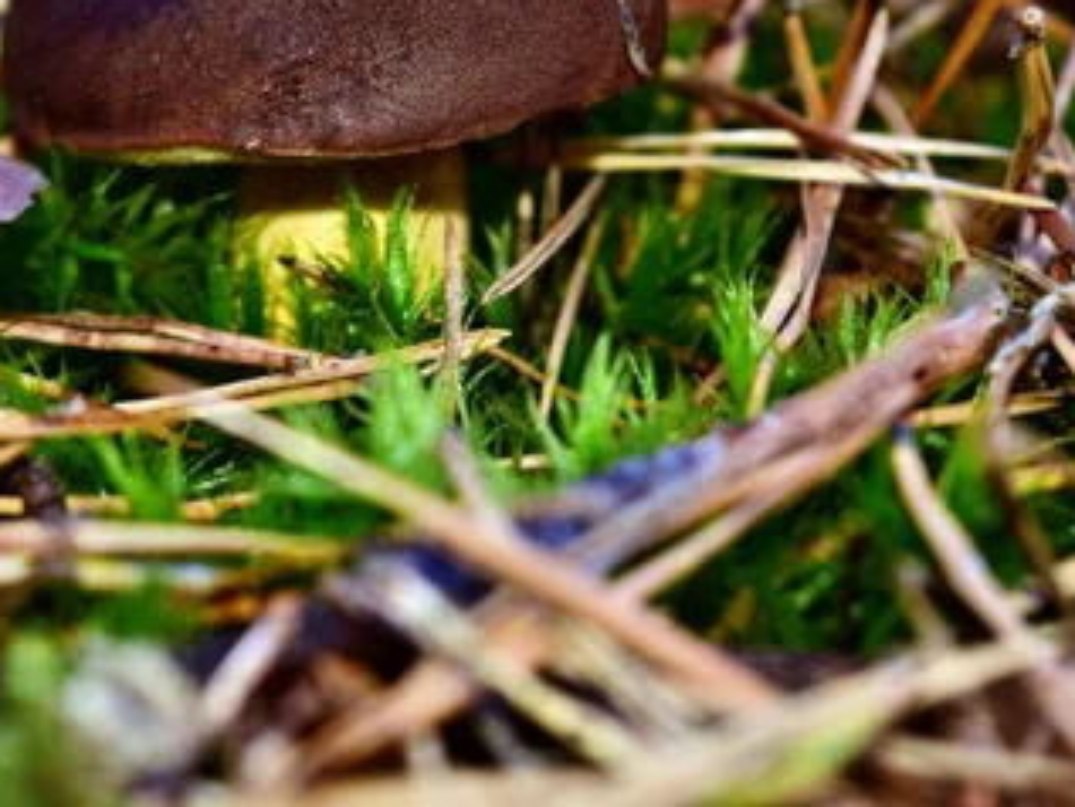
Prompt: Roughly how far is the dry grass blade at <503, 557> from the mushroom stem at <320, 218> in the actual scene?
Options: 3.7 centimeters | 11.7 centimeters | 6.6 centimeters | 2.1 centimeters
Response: 6.6 centimeters

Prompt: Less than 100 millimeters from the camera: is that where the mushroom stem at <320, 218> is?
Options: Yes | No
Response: No

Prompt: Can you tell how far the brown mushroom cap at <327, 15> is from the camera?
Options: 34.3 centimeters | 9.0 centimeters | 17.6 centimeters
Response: 17.6 centimeters

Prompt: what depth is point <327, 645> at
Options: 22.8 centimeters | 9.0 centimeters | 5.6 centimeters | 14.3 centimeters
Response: 14.3 centimeters

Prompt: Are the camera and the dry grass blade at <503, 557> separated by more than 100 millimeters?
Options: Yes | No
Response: Yes

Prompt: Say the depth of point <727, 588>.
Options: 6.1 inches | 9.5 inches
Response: 6.1 inches

